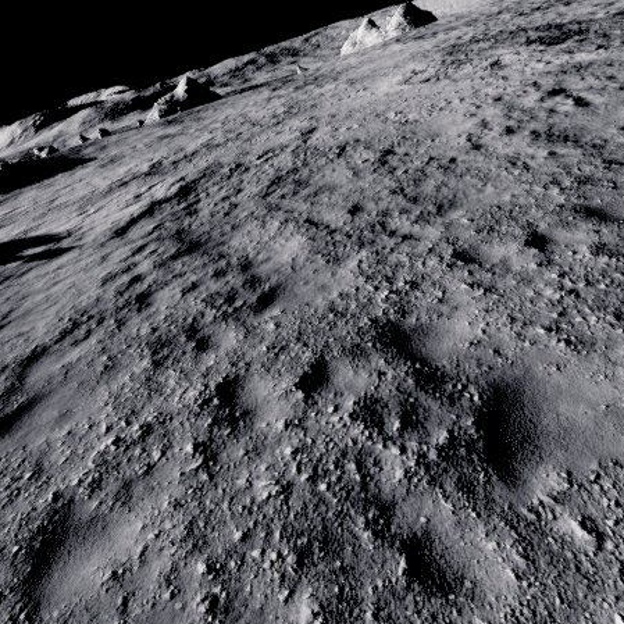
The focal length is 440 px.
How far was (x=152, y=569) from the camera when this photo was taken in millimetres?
3426

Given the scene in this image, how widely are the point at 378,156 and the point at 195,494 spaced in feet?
38.8

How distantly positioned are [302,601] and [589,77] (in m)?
17.4

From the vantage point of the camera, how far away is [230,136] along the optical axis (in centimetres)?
2731

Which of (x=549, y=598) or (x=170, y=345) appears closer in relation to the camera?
(x=549, y=598)

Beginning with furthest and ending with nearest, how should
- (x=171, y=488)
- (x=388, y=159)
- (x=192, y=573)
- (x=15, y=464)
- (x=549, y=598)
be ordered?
(x=388, y=159) > (x=15, y=464) > (x=171, y=488) > (x=192, y=573) > (x=549, y=598)

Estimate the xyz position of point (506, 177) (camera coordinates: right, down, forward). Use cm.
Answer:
(392, -278, 942)

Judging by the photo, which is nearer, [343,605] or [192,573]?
[343,605]

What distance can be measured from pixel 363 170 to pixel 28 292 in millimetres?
9452

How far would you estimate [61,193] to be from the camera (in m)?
26.4

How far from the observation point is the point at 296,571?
10.7ft

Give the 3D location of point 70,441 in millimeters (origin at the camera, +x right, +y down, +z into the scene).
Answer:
(-2806, 1488, 4958)

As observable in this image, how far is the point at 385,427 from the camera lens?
14.2 ft

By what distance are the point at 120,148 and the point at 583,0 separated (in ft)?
144

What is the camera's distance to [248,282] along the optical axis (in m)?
7.98

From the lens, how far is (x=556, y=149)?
32.9 ft

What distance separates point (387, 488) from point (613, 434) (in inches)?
72.9

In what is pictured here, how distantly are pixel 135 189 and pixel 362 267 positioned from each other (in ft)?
54.8

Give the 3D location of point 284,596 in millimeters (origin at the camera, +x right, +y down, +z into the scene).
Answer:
(-207, 1920, 3122)

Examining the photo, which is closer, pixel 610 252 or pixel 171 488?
pixel 171 488

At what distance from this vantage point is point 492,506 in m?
3.49

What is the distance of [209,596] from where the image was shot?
10.5 ft

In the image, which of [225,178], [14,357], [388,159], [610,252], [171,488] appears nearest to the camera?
[171,488]
